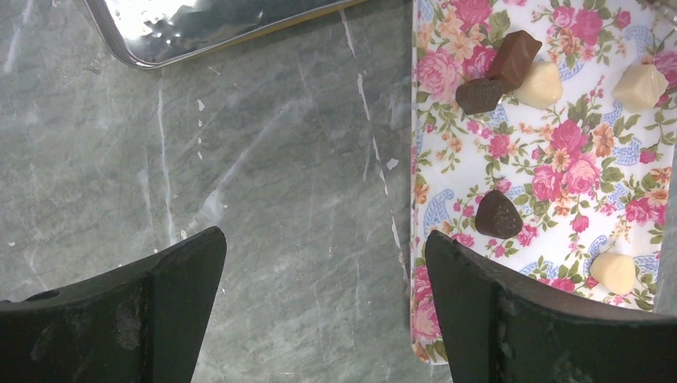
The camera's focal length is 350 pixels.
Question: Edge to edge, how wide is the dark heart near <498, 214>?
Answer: 3.3 cm

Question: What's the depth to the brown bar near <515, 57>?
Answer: 22.4 cm

